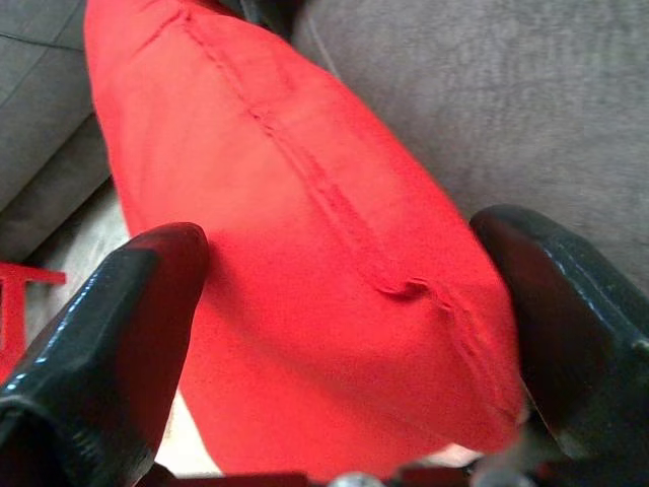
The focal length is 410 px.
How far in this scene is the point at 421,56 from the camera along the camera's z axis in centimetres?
14.9

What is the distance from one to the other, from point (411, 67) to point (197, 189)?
90 mm

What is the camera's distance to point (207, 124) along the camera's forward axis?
12.0 cm

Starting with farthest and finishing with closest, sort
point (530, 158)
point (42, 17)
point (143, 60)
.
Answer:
1. point (42, 17)
2. point (143, 60)
3. point (530, 158)

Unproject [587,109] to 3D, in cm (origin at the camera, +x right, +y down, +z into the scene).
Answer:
(7.0, -3.4, 10.8)

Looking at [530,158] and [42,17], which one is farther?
[42,17]

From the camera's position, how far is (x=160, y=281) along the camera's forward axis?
0.234 ft

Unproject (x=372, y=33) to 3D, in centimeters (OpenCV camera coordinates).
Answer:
(2.1, -8.6, 17.4)

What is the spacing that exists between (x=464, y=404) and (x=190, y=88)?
0.12 m

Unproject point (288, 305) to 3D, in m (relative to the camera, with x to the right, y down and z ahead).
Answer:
(-0.007, 0.015, 0.089)

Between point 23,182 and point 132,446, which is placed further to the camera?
point 23,182

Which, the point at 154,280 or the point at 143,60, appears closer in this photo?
the point at 154,280

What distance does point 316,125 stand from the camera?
10.0 centimetres

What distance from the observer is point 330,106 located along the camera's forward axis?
10.7cm

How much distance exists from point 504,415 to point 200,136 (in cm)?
10.4

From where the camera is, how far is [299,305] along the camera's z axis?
87mm

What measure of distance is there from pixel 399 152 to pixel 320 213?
2.6cm

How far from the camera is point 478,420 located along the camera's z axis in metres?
0.07

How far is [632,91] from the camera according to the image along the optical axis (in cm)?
10.2

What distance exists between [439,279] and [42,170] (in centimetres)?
100.2

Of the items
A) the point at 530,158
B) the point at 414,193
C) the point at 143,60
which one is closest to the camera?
the point at 414,193

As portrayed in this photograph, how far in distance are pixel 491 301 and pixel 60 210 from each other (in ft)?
3.55

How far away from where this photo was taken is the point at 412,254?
0.244ft
